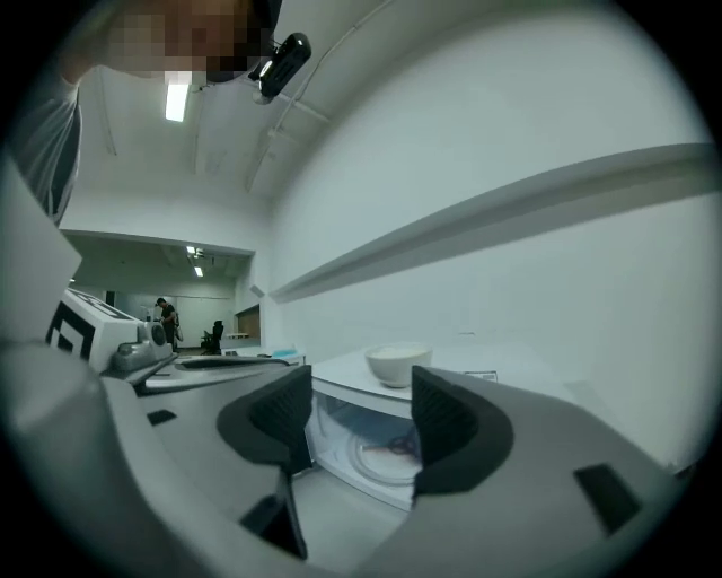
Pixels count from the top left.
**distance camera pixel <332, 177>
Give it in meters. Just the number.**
1.1

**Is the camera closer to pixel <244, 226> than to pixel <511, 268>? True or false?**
false

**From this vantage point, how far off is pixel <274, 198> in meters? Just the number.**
2.2

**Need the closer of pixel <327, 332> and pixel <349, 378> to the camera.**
pixel <349, 378>

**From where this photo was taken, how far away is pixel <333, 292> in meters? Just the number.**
1.2

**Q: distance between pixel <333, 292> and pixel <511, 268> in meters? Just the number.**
1.1

